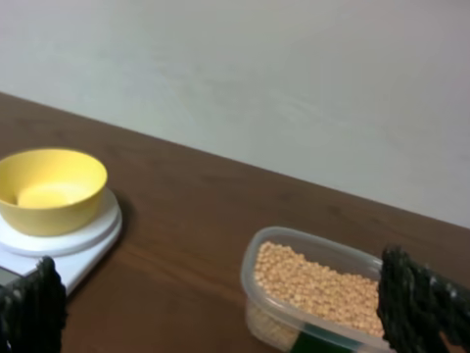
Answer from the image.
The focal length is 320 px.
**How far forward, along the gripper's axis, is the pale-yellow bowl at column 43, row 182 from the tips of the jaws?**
That'd be 0.269 m.

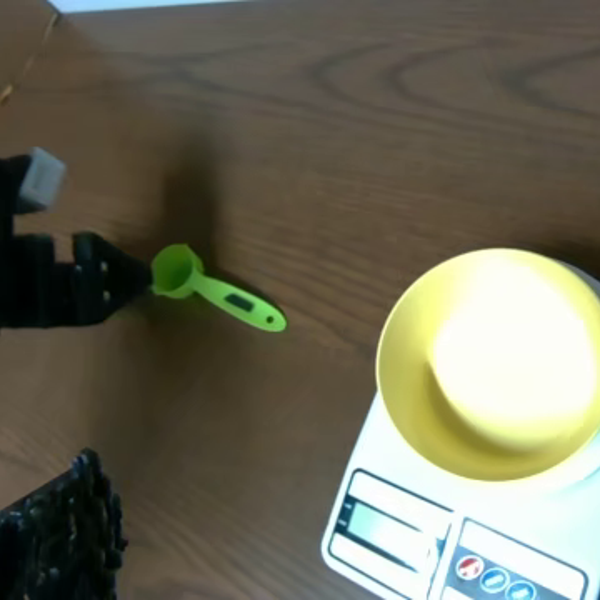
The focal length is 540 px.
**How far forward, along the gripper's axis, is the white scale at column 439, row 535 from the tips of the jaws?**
That'd be 0.150 m.

